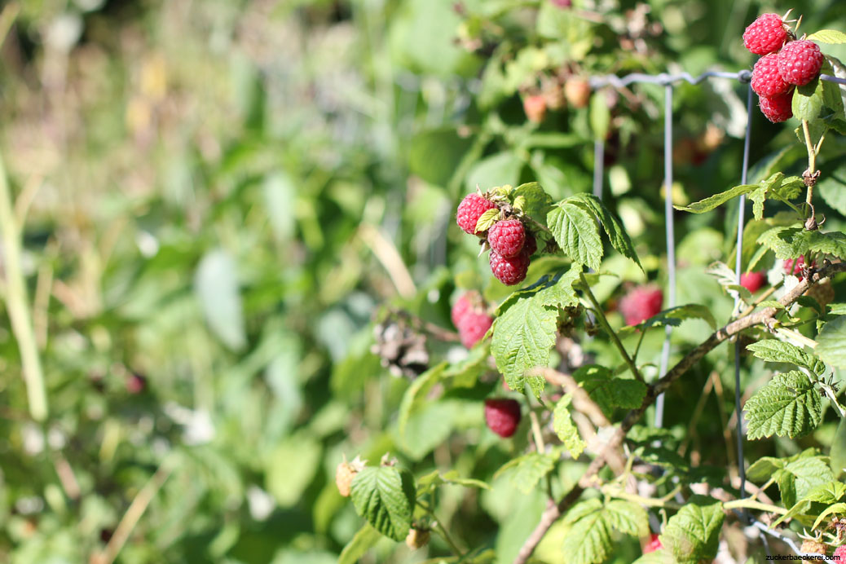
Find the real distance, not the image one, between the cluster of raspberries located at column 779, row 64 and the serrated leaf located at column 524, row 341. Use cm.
I'd say 16.1 centimeters.
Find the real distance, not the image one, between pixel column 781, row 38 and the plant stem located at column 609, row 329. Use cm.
I'd say 14.9 centimeters.
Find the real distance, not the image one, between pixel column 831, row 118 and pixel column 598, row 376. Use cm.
I'd say 15.9 centimeters.
